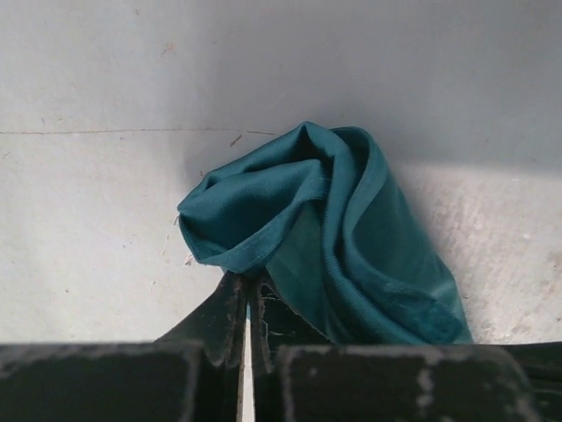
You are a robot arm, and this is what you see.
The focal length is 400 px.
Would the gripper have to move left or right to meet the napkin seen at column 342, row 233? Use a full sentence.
To line up with the napkin seen at column 342, row 233, the gripper must shift right.
